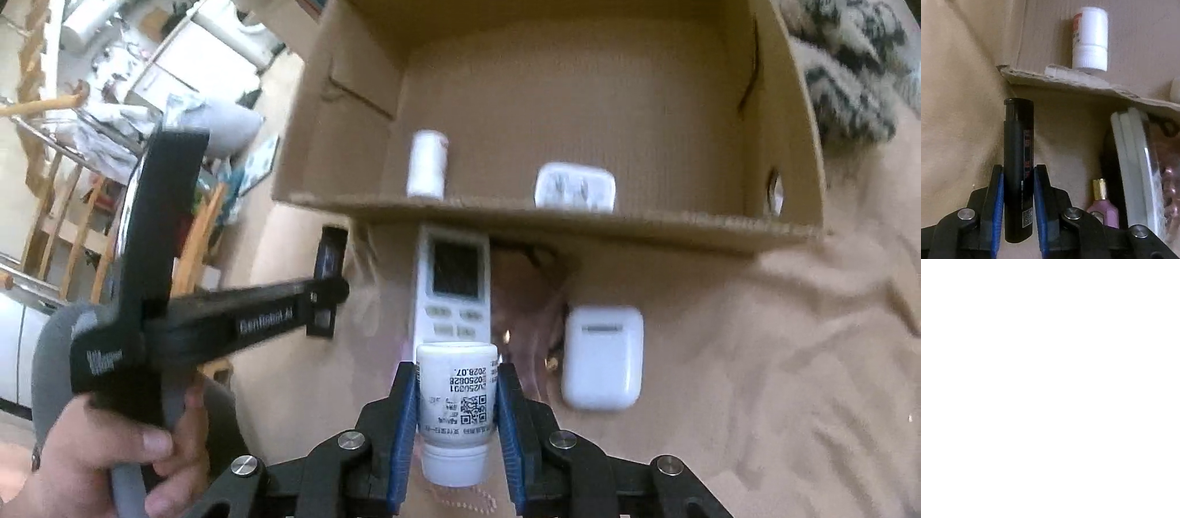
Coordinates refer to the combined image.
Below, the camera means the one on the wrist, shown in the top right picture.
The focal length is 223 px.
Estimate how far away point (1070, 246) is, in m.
0.06
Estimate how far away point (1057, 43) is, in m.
0.17
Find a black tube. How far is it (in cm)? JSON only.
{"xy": [1019, 156], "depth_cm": 10.8}
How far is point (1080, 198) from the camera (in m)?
0.15
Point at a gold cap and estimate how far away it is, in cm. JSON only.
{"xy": [1100, 188], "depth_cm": 14.3}
